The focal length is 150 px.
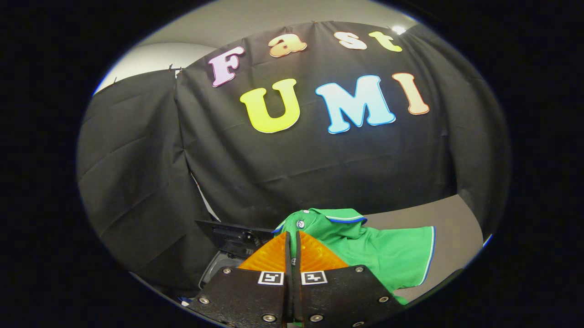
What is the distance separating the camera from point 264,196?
0.88 m

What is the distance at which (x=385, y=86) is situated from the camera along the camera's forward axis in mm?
554

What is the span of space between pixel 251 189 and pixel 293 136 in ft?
1.44

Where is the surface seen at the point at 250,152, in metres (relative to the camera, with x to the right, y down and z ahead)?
(-0.261, -0.113, 0.817)

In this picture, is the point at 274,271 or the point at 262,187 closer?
the point at 274,271

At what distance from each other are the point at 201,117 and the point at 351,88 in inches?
34.97

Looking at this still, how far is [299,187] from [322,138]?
33.2cm

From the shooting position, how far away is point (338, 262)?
8.5cm

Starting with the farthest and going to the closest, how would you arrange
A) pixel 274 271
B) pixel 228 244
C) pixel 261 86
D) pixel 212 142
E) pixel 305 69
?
pixel 212 142 > pixel 261 86 > pixel 305 69 > pixel 228 244 > pixel 274 271

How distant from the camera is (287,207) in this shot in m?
0.88

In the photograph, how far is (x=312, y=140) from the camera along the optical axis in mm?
770

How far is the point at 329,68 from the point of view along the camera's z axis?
60.4 centimetres

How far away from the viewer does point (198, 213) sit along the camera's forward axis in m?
0.79

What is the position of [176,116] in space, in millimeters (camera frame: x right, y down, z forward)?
(-818, -418, 707)

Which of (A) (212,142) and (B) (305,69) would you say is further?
(A) (212,142)

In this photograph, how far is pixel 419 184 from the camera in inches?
26.06

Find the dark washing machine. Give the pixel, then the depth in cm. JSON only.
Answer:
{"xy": [228, 248], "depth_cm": 46.9}

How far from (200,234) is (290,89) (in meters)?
1.17
